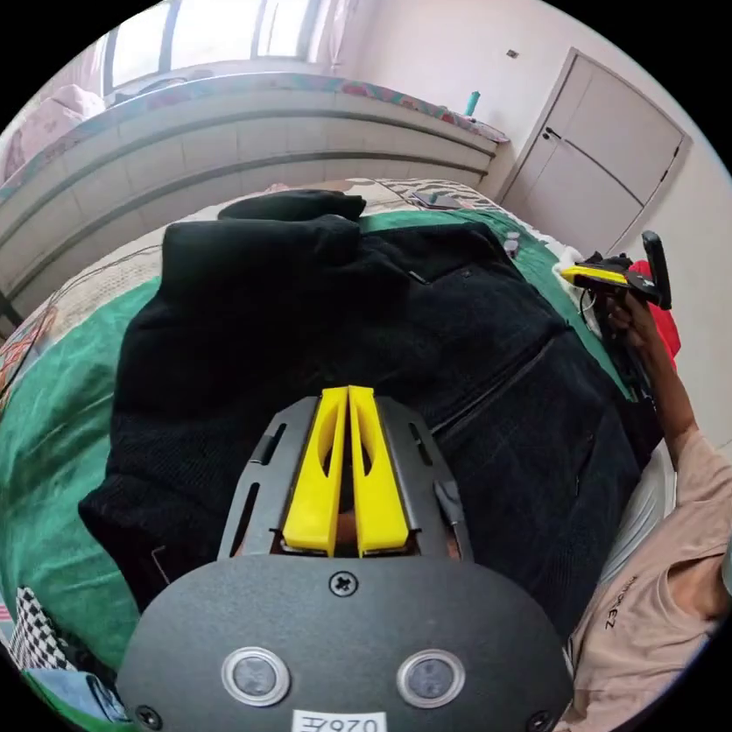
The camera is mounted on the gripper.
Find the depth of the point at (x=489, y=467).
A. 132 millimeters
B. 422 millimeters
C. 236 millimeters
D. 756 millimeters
C
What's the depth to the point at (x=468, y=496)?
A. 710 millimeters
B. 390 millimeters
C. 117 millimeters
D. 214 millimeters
D
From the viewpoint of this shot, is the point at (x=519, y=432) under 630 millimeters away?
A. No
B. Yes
B
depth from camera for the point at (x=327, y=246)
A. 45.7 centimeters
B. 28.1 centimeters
B
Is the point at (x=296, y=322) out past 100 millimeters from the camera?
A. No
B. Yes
B
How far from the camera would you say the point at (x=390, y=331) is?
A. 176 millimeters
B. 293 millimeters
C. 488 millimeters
B
